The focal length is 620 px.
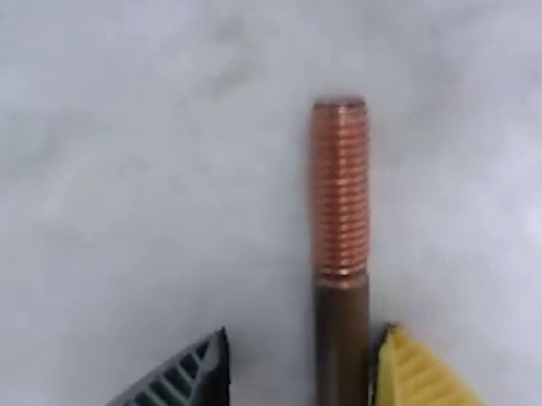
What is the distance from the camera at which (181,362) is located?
0.371 ft

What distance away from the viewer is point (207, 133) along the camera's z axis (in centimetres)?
11.9

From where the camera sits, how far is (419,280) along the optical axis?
0.407 ft

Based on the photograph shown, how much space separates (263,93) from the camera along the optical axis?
0.117 m

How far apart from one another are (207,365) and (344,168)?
44 millimetres

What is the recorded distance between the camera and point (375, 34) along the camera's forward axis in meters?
0.113

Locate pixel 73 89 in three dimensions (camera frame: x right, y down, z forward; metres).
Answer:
(-0.037, -0.021, 0.118)

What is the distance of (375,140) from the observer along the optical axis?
0.385ft

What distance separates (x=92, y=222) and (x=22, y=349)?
0.114 feet

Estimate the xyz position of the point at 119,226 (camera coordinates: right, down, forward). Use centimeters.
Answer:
(-3.0, 0.5, 12.5)

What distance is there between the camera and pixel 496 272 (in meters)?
0.123

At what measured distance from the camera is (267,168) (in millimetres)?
120

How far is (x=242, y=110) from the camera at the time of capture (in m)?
0.118

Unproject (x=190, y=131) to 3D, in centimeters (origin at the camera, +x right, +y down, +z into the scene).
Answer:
(-1.5, -1.3, 11.9)

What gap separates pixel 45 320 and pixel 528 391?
4.13 inches

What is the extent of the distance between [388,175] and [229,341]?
0.159ft
